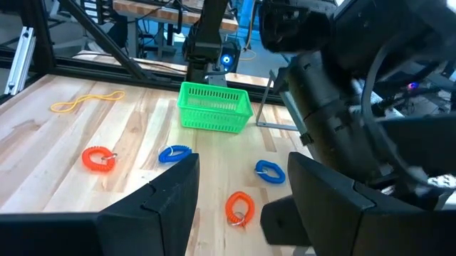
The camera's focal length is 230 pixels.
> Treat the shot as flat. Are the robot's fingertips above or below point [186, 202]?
Above
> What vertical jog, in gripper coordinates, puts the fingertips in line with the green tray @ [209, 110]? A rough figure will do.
Down: 0.08 m
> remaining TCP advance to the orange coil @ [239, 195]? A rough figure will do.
Roughly 0.20 m
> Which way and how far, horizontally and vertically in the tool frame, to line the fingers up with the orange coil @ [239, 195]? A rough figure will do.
Right: 0.01 m, then down: 0.17 m
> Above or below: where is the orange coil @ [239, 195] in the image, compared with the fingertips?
Below
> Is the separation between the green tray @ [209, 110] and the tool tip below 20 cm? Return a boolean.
False
